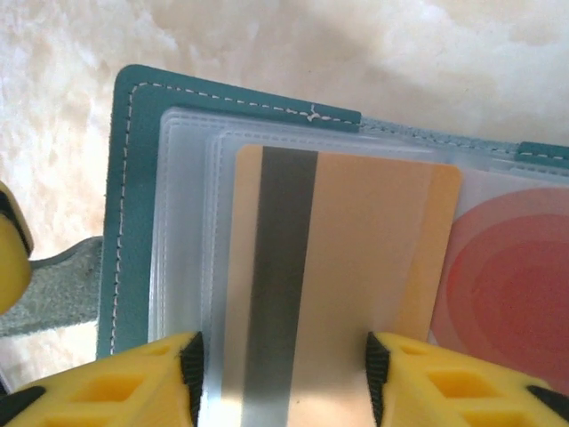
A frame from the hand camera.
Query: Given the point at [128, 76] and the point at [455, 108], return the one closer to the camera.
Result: The point at [128, 76].
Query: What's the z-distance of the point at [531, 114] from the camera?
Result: 8.5cm.
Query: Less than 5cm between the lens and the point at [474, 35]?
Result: No.
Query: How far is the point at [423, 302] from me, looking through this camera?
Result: 9.0cm.
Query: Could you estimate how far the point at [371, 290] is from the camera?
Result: 8.7cm.
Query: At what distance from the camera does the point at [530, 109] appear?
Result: 8.5cm.
